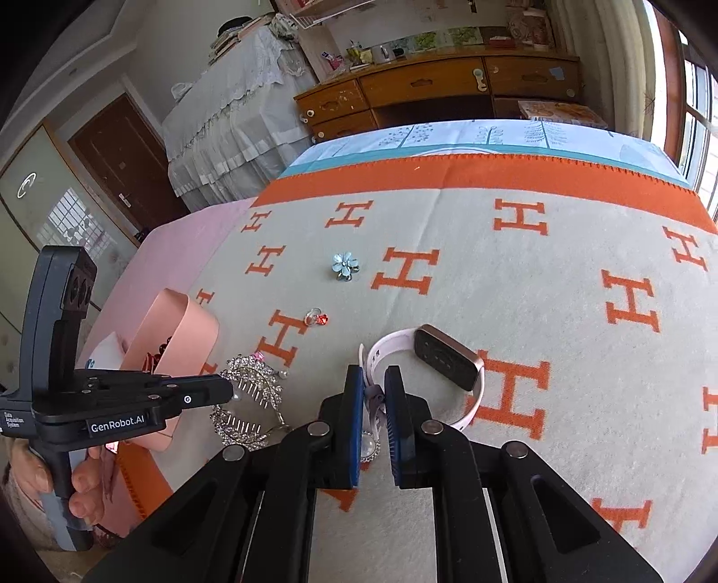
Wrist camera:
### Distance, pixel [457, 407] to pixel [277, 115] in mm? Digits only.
1442

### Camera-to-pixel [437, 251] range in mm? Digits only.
208

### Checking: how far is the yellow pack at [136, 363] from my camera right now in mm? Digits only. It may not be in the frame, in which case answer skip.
skip

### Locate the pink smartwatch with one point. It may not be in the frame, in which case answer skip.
[447, 358]

